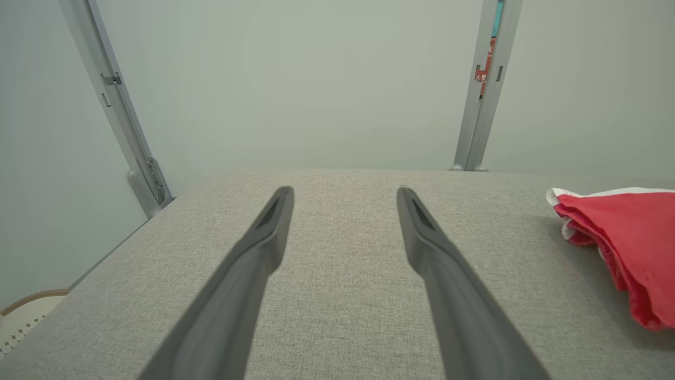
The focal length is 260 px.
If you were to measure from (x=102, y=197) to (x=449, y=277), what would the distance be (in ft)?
2.870

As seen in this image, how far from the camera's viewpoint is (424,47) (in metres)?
0.593

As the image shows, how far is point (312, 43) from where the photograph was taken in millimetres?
619

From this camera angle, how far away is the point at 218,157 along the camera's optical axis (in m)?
0.812

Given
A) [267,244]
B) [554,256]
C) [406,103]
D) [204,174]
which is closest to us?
[267,244]

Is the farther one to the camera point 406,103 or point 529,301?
point 406,103

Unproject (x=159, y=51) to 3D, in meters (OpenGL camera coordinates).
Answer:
(-0.480, 0.354, -0.669)

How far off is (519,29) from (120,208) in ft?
3.632

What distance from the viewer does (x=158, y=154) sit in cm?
83.6

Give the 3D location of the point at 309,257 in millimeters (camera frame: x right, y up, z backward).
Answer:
(-29, -76, -261)

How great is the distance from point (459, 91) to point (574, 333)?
574mm

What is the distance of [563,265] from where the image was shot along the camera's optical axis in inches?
9.29

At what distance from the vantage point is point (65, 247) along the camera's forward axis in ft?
1.859

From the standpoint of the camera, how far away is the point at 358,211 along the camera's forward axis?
1.060 feet

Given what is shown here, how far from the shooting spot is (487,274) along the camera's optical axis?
233 millimetres

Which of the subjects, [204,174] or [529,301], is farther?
[204,174]

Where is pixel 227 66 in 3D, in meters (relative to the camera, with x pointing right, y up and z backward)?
(-0.293, 0.308, -0.669)

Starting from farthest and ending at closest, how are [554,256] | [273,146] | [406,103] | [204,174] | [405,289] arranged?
1. [204,174]
2. [273,146]
3. [406,103]
4. [554,256]
5. [405,289]

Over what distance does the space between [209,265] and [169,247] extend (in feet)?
0.236

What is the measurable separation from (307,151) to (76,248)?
0.627 meters

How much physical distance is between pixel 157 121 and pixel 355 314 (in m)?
0.857

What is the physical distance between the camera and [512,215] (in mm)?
306

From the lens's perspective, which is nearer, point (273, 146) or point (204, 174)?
point (273, 146)
